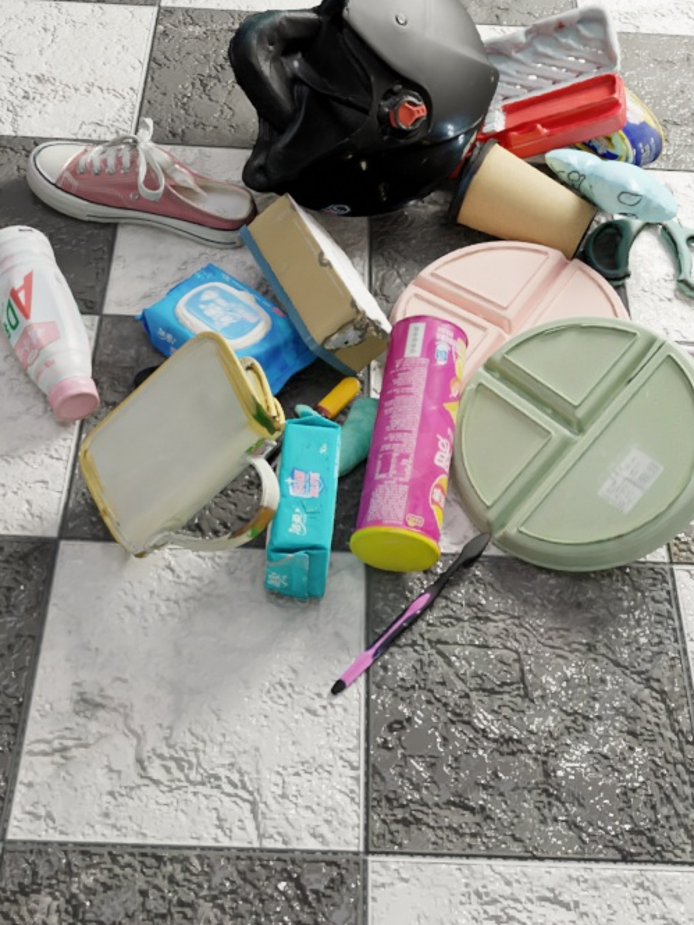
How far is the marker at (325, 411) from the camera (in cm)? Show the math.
Opposite edges: (341, 379), (341, 475)
True size across the view: about 8.4 cm
Apparent size = 475 - 379 = 96 px
Focal length: about 1280 px
Depth = focal length * true size / apparent size = 1280 * 8.4 / 96 = 112.0 cm
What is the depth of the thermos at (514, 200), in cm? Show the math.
Opposite edges: (462, 175), (583, 239)
True size across the view: about 13.5 cm
Apparent size = sqrt((583 - 462)^2 + (239 - 175)^2) = 137 px
Depth = focal length * true size / apparent size = 1280 * 13.5 / 137 = 126.1 cm
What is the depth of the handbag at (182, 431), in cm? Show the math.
Opposite edges: (203, 332), (203, 551)
True size across the view: about 17.2 cm
Apparent size = 551 - 332 = 219 px
Depth = focal length * true size / apparent size = 1280 * 17.2 / 219 = 100.5 cm
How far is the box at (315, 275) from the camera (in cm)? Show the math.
Opposite edges: (266, 206), (368, 365)
True size across the view: about 17.1 cm
Apparent size = sqrt((368 - 266)^2 + (365 - 206)^2) = 189 px
Depth = focal length * true size / apparent size = 1280 * 17.1 / 189 = 115.8 cm
